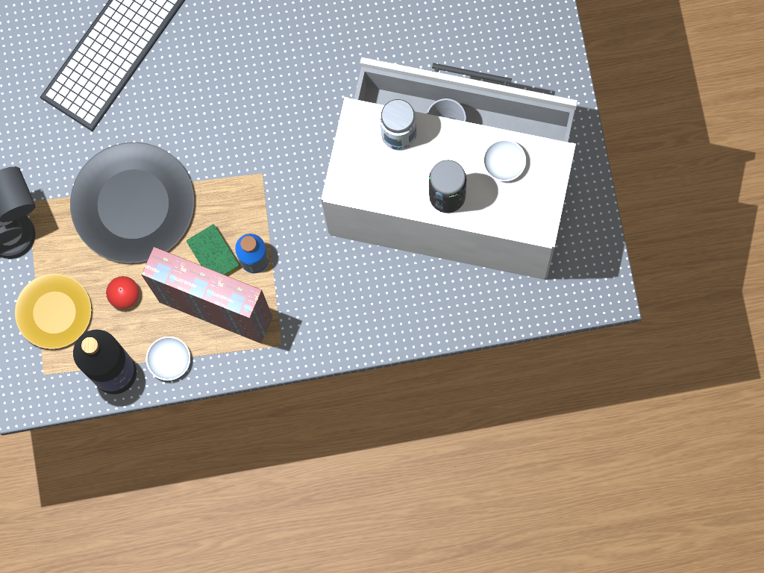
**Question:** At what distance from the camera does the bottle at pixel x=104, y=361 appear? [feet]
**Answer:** Along the camera's viewing axis, the bottle at pixel x=104, y=361 is 13.0 feet out.

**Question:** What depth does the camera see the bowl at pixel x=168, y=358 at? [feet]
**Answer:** From the viewpoint of this photo, the bowl at pixel x=168, y=358 is 13.8 feet away.

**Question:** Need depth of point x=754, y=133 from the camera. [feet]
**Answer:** Point x=754, y=133 appears at a camera distance of 16.2 feet.

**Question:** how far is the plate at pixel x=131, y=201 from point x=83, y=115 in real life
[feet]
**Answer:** The estimated distance from the plate at pixel x=131, y=201 to point x=83, y=115 is 0.7 feet.

